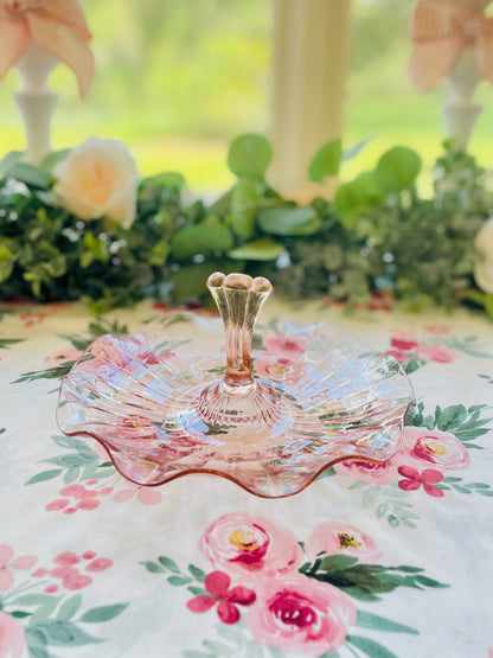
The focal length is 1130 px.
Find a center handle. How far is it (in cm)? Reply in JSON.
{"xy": [238, 324], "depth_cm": 88.7}
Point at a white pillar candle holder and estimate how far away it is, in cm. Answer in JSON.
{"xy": [36, 101], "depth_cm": 125.7}
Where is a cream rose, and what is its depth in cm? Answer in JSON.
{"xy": [98, 181], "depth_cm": 115.6}
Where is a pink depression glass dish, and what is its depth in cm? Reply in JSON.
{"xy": [235, 397], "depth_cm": 89.0}
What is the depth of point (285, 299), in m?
1.270
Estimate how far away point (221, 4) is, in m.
1.657
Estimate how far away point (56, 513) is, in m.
0.798
